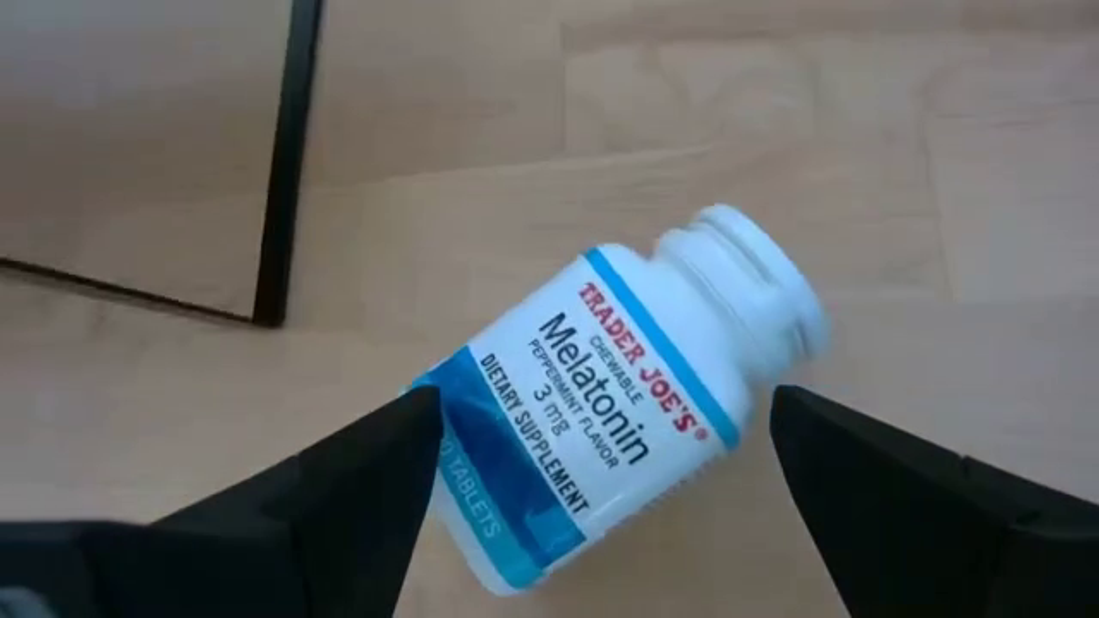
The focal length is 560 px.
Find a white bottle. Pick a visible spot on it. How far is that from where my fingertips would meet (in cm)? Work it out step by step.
Where the fingertips would meet: at (605, 407), depth ≈ 10.9 cm
White bottle: at (596, 387), depth ≈ 9.8 cm
Forward = object depth - fingertip depth = 9.8 - 10.9 = -1.1 cm
Right of the fingertips ≈ -0.3 cm
Down from the fingertips ≈ -0.5 cm
Total distance = √(forward² + right² + down²) = √((-1.1)² + (-0.3)² + (-0.5)²) = 1.2 cm
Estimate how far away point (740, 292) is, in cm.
9.9
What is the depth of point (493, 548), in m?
0.098
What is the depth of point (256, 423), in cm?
15.7
